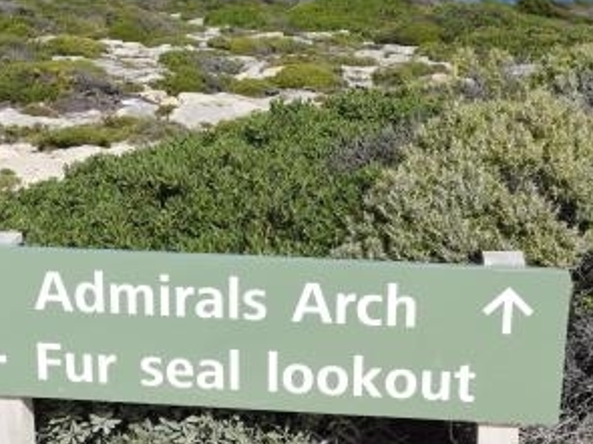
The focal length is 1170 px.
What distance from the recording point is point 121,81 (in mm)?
22068

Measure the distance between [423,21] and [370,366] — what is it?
34.7 metres

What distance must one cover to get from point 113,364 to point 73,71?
1740 cm

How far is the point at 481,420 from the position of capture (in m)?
4.51

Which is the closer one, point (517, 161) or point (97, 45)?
point (517, 161)

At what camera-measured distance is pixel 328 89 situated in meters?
22.4

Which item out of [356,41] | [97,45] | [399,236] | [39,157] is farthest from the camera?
[356,41]

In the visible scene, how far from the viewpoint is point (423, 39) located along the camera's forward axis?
1295 inches

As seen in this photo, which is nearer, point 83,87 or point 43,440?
point 43,440

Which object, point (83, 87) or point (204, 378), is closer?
point (204, 378)

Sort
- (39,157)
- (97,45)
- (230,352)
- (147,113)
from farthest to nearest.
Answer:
(97,45) > (147,113) > (39,157) > (230,352)

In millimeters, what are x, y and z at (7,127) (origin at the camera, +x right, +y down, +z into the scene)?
(-4274, -1394, 17172)

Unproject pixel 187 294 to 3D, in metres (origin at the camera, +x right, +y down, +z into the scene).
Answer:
(-0.41, 0.27, 4.40)

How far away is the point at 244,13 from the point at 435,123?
1323 inches

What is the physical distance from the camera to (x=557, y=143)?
571 cm

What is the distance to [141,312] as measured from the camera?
14.6ft

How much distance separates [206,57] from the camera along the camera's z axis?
26.5m

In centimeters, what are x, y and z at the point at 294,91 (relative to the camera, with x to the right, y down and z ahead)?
(-5, -250, 2256)

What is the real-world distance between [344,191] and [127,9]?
36.7m

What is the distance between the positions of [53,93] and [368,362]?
16175 mm

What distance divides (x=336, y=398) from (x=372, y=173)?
2.22m

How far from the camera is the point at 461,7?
40.7 metres

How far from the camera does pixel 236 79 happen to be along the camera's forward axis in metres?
23.2
